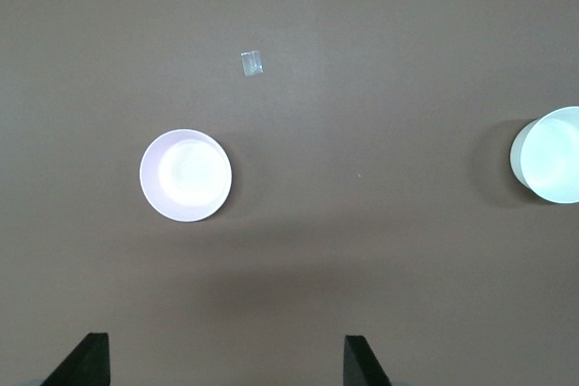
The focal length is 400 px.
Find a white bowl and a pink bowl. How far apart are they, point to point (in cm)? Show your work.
White bowl: at (550, 155), depth ≈ 52.0 cm
Pink bowl: at (186, 174), depth ≈ 55.5 cm
Gap across the image ≈ 48.6 cm
Depth gap = 55.5 − 52.0 = 3.5 cm
Total distance = √(gap across the image² + depth gap²) = √(48.6² + 3.5²) = 48.7 cm
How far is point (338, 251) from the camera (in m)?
0.559
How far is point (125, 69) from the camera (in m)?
0.541
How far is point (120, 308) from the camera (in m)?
0.588
